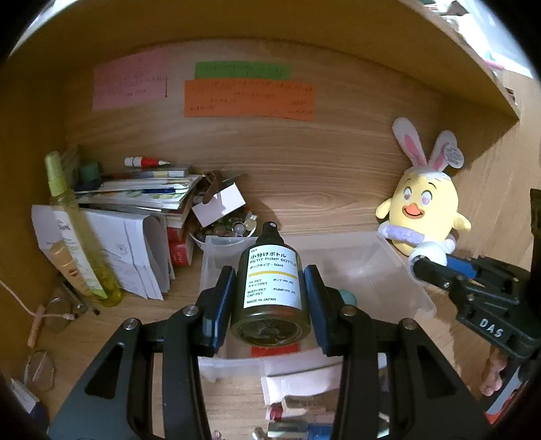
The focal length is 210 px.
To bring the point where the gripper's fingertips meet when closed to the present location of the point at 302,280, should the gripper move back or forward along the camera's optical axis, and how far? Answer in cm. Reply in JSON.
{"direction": "back", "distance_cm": 2.5}

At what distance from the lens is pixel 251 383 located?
169 mm

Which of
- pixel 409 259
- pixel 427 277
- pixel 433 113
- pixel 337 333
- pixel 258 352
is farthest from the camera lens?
pixel 433 113

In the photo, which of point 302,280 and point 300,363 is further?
point 300,363

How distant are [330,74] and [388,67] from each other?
12.9 centimetres

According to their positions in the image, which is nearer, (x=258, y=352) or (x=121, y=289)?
(x=258, y=352)

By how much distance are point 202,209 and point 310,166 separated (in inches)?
7.90

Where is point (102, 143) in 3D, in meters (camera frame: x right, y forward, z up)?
(-0.294, 0.258, 0.131)

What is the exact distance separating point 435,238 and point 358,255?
15.5 centimetres

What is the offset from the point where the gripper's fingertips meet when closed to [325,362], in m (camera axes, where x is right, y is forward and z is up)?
(0.059, 0.046, -0.119)

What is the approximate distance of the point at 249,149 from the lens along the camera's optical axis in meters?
0.325

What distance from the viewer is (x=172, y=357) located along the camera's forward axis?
5.1cm

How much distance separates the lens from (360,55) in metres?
0.241

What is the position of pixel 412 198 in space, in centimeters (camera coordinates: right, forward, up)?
(26.4, 32.0, 3.7)

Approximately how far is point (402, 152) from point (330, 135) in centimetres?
18.2

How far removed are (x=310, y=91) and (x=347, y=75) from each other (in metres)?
0.077

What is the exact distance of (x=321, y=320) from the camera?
76 mm

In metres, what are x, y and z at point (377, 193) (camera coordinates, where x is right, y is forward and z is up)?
(0.236, 0.412, 0.055)

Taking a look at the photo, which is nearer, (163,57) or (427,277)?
(427,277)

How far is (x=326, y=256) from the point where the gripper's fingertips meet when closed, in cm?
19.4

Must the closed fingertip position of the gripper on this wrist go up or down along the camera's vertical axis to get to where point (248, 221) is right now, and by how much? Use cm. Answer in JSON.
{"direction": "up", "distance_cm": 3.0}

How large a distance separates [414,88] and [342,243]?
35.6 cm

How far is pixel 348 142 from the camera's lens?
0.342m

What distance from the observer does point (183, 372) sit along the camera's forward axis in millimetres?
46

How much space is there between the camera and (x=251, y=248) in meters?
0.118

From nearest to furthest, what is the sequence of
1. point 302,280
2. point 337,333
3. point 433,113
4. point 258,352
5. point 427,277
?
point 337,333, point 302,280, point 427,277, point 258,352, point 433,113

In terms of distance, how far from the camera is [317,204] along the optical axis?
1.319 feet
